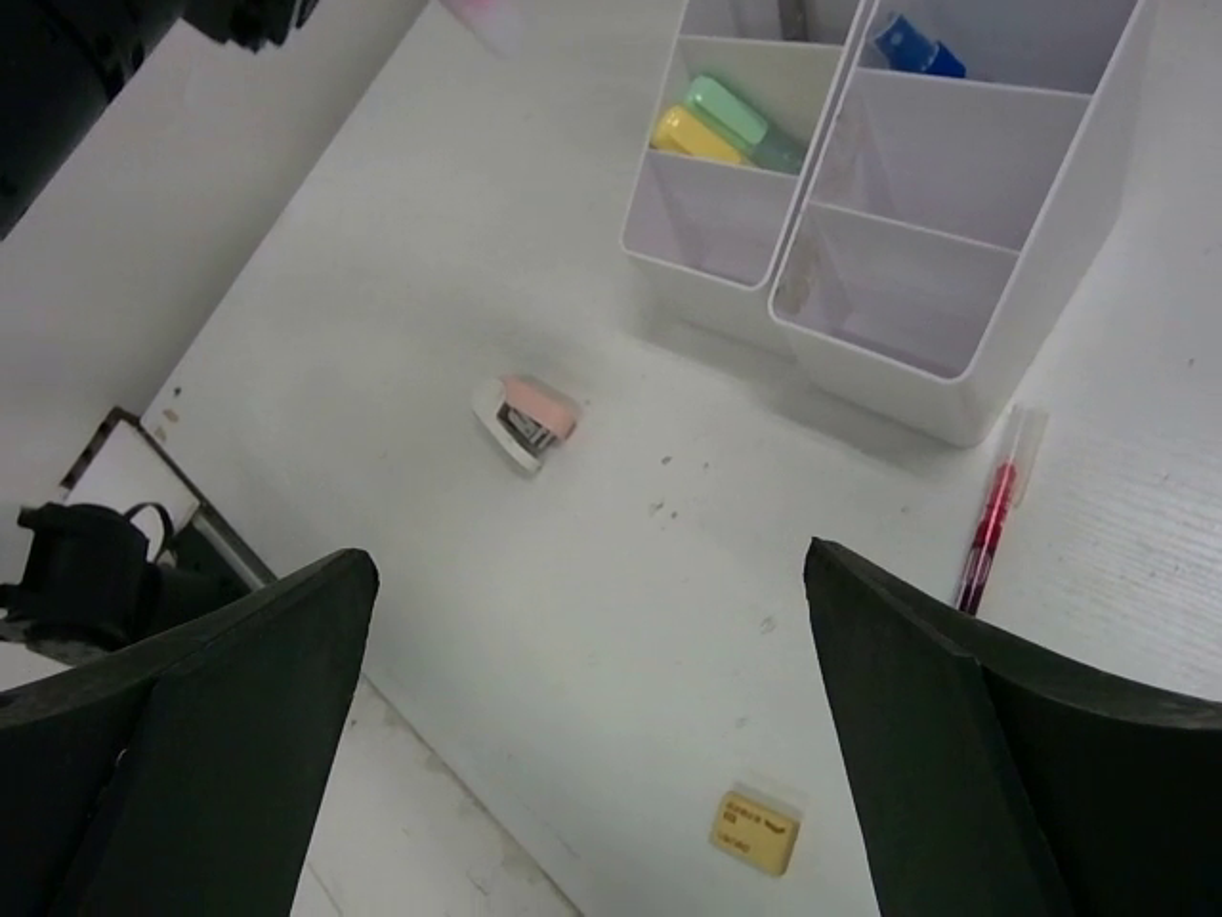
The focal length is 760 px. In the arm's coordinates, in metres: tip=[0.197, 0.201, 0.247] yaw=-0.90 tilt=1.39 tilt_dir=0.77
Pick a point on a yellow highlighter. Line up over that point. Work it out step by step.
Yellow highlighter: pixel (680, 132)
Where the gripper would land: (848, 725)
Gap right in the picture ≈ -0.016 m
Gap up in the picture ≈ 0.264 m
Picture right, in the arm's axes = (cos(yaw), sin(yaw)) = (cos(-0.90), sin(-0.90)) = (0.622, -0.783)
Picture up, in the arm's axes = (-sin(yaw), cos(yaw)) = (0.783, 0.622)
Move = gap right · picture right + gap up · picture up = -0.016 · (0.622, -0.783) + 0.264 · (0.783, 0.622) = (0.197, 0.177) m
Goal = tip + move = (0.197, 0.201) + (0.197, 0.177) = (0.394, 0.378) m
Length of the move = √(0.197² + 0.177²) = 0.265 m
Lined up already (within 0.02 m)? 0.265 ≥ 0.02, so no
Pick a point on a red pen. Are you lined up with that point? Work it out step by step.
Red pen: pixel (1024, 428)
Where the gripper would land: (848, 725)
Gap right in the picture ≈ 0.097 m
Gap up in the picture ≈ 0.116 m
Picture right, in the arm's axes = (cos(yaw), sin(yaw)) = (cos(-0.90), sin(-0.90)) = (0.622, -0.783)
Picture up, in the arm's axes = (-sin(yaw), cos(yaw)) = (0.783, 0.622)
Move = gap right · picture right + gap up · picture up = 0.097 · (0.622, -0.783) + 0.116 · (0.783, 0.622) = (0.151, -0.004) m
Goal = tip + move = (0.197, 0.201) + (0.151, -0.004) = (0.348, 0.197) m
Length of the move = √(0.151² + (-0.004)²) = 0.151 m
Lined up (within 0.02 m)? 0.151 ≥ 0.02, so no
